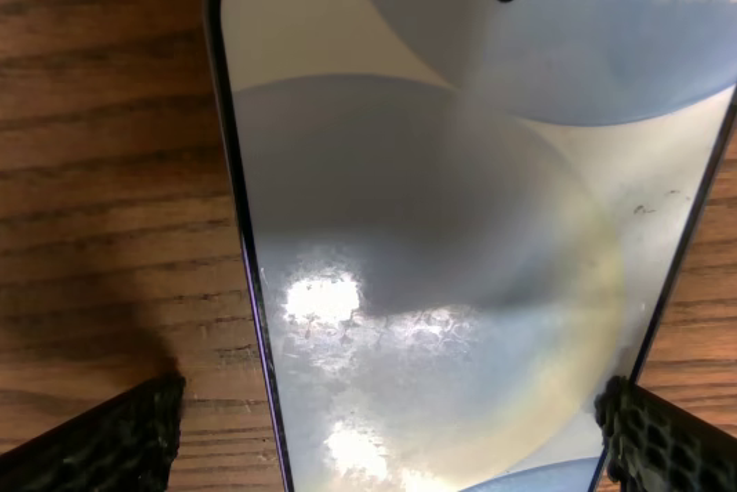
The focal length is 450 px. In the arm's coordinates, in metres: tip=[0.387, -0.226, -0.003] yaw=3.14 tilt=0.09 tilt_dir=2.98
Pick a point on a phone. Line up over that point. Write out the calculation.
Phone: pixel (475, 137)
Going straight down, the gripper lands at: (391, 403)
Gap right in the image ≈ 0.012 m
Gap up in the image ≈ 0.057 m
Image right, in the arm's axes = (cos(yaw), sin(yaw)) = (cos(3.14), sin(3.14)) = (-1.000, 0.002)
Image up, in the arm's axes = (-sin(yaw), cos(yaw)) = (-0.002, -1.000)
Move = gap right * image right + gap up * image up = 0.012 * (-1.000, 0.002) + 0.057 * (-0.002, -1.000) = (-0.012, -0.057) m
Goal = tip + move = (0.387, -0.226) + (-0.012, -0.057) = (0.375, -0.283) m
Distance to move = sqrt((-0.012)^2 + (-0.057)^2) = 0.058 m
Lined up to begin with (within 0.02 m)? 0.058 >= 0.02, so no
